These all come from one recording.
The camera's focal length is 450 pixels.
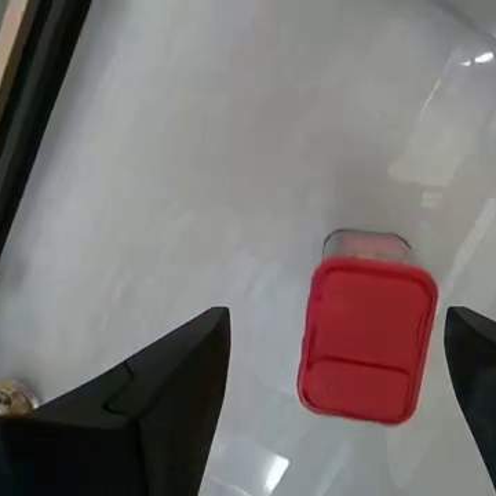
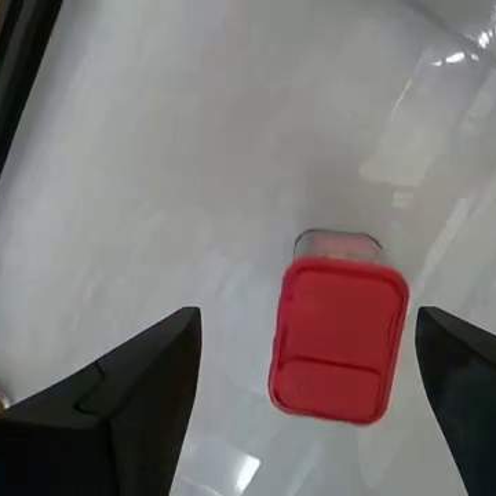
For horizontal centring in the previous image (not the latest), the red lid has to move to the left.
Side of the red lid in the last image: right.
